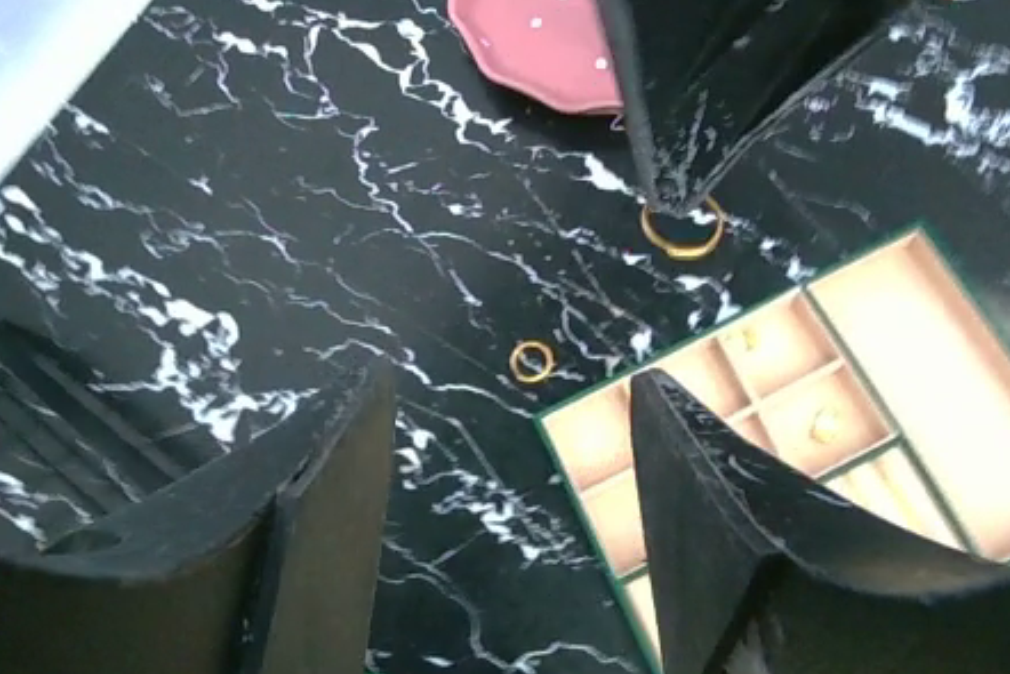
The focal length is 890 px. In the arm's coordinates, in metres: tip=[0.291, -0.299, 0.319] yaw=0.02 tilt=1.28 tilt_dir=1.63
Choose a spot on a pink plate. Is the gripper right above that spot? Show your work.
Pink plate: at (519, 1)
Where the gripper would land: (607, 563)
Offset right in the image ~ -0.043 m
Offset up in the image ~ 0.328 m
Image right, in the arm's axes = (cos(yaw), sin(yaw)) = (cos(0.02), sin(0.02)) = (1.000, 0.020)
Image up, in the arm's axes = (-sin(yaw), cos(yaw)) = (-0.020, 1.000)
Move = offset right * image right + offset up * image up = -0.043 * (1.000, 0.020) + 0.328 * (-0.020, 1.000) = (-0.050, 0.327) m
New position = tip + move = (0.291, -0.299) + (-0.050, 0.327) = (0.241, 0.028) m
Length of the move = sqrt((-0.050)**2 + 0.327**2) = 0.331 m
Lined up (within 0.02 m)? 0.331 >= 0.02, so no
